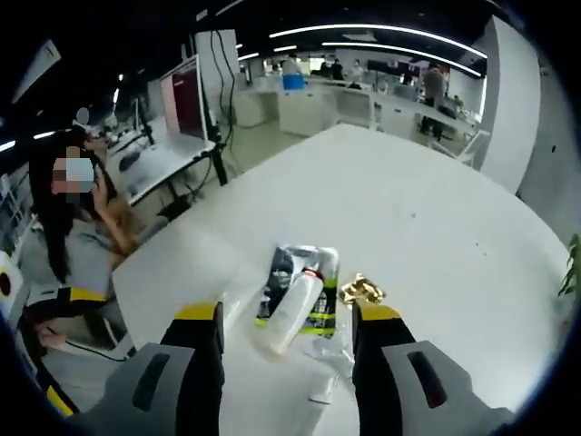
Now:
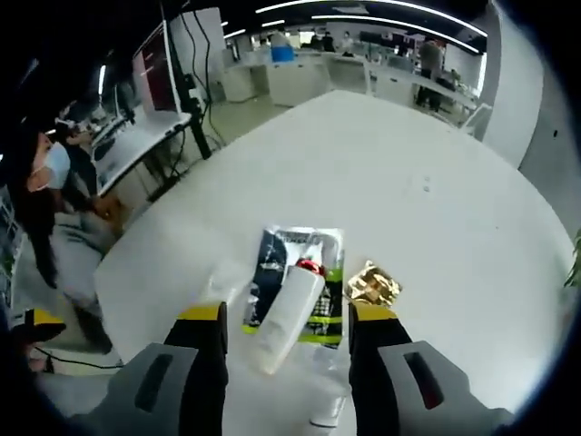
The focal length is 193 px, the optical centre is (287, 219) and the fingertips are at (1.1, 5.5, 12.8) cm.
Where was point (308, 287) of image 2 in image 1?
[310, 290]
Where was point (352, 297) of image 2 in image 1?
[345, 300]
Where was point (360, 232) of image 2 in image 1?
[353, 250]
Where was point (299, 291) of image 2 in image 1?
[302, 293]
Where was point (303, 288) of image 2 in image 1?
[306, 291]
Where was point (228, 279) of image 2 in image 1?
[243, 284]
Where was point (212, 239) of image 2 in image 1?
[231, 251]
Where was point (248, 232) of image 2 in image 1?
[261, 246]
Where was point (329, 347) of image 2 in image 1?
[324, 337]
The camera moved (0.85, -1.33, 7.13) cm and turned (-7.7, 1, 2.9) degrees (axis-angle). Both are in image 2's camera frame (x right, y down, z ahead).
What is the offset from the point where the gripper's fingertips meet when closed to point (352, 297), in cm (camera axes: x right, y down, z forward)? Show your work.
Match in image 1: (345, 300)
Lens distortion: small
With the camera's turn undone = (345, 300) rotated by (7.7, -1, -2.9) degrees = (342, 268)
Parallax in y = 268 − 297 = -29 px
Pixels from centre = 268 − 219 = 49 px
Depth = (focal length × move down − pixels from centre × move ahead) / parallax = (193 × (-1.33) − 49 × 7.13) / (-29) = (-256.69 − 349.37) / (-29) = -606.06 / (-29) = 20.9 cm
Right of the camera ≈ 7.8 cm
Down from the camera ≈ 9.4 cm
Offset = (right, down, depth) − fingertips = (7.8, 9.4, 20.9) − (1.1, 5.5, 12.8) = (6.7, 3.9, 8.1) cm
Is that point where the fingertips would close? no
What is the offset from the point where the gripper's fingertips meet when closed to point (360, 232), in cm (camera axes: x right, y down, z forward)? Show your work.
Match in image 1: (353, 250)
Lens distortion: too large to triangulate
Estimated depth ≈ 27.5 cm
Right of the camera ≈ 11.0 cm
Down from the camera ≈ 1.9 cm
Offset = (right, down, depth) − fingertips = (11.0, 1.9, 27.5) − (1.1, 5.5, 12.8) = (9.9, -3.6, 14.7) cm
Is that point where the fingertips would close? no
